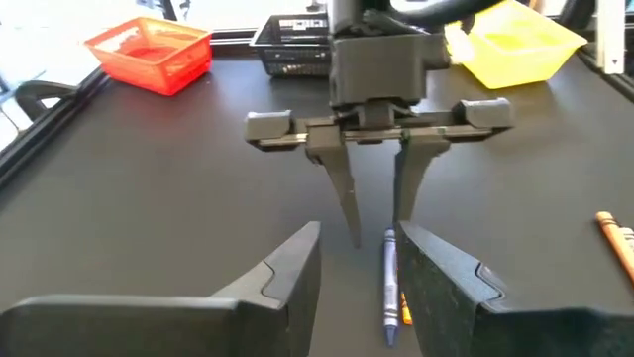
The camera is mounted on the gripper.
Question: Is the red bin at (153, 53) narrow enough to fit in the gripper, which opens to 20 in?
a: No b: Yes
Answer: b: Yes

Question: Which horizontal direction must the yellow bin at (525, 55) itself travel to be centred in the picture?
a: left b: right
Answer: a: left

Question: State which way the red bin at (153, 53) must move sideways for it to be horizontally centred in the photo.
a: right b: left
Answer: a: right

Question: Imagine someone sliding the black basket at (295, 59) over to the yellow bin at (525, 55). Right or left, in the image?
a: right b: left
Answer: a: right

